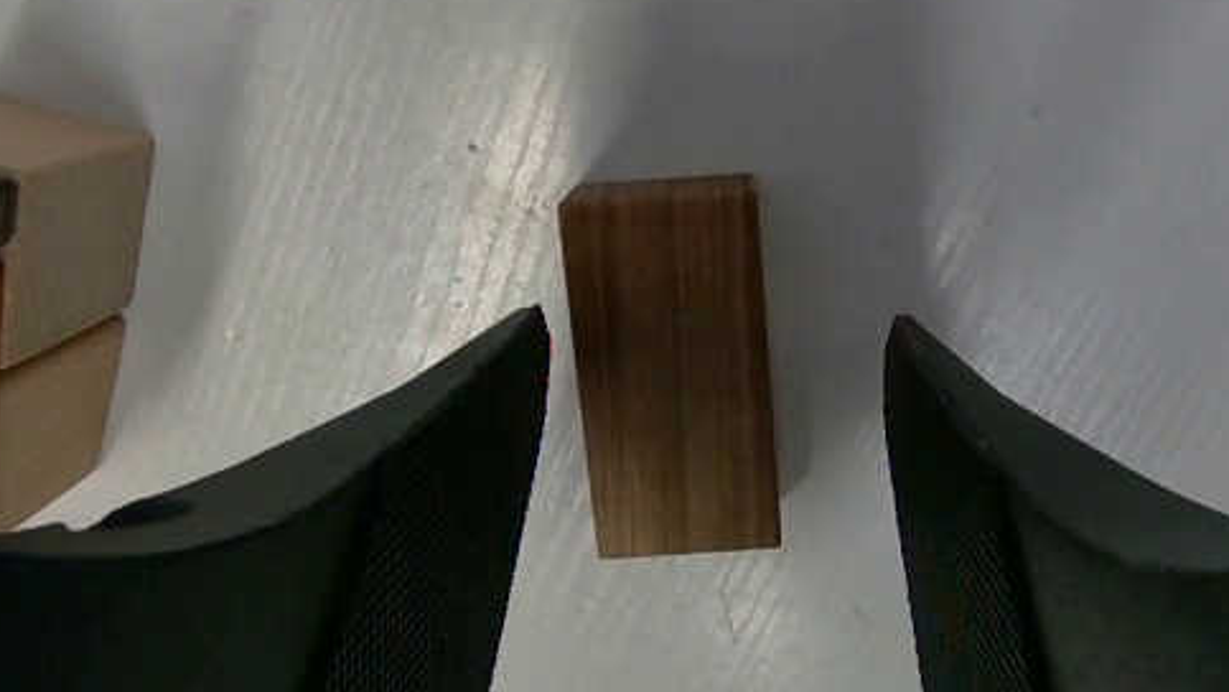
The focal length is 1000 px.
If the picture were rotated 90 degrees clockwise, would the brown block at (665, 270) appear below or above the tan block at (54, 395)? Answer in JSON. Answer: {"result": "below"}
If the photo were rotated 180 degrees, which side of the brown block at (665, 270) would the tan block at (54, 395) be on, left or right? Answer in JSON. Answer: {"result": "right"}
